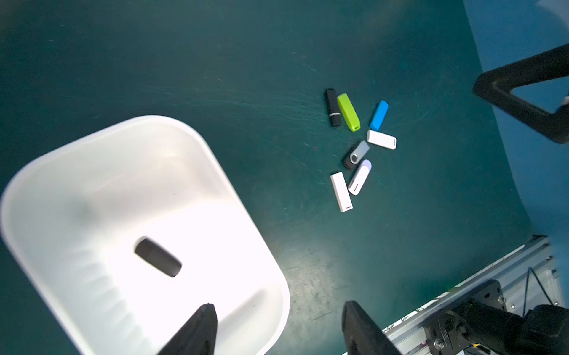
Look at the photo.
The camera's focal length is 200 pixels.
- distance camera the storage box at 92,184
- 0.211 m
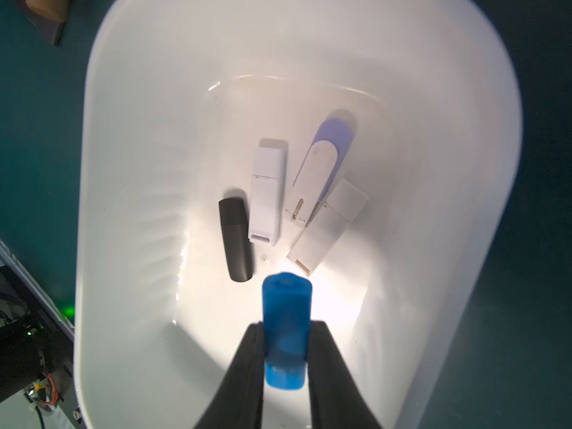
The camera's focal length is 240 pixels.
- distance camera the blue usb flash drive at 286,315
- 0.084 m
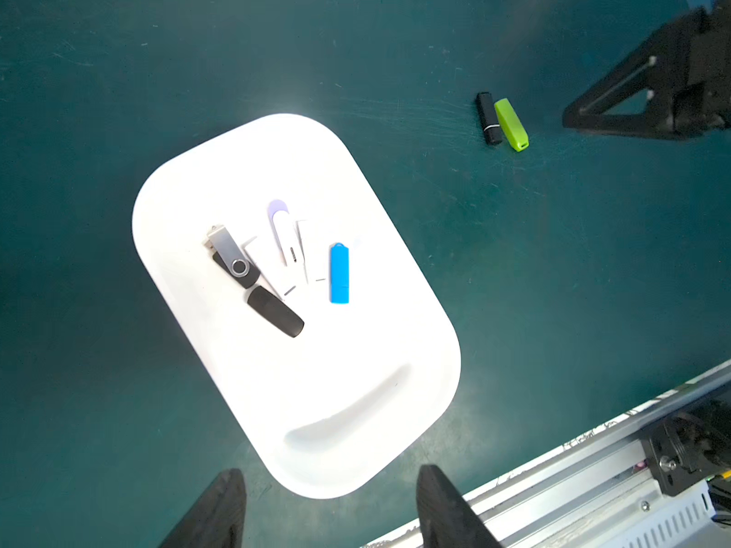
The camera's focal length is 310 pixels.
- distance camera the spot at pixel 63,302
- 0.214 m
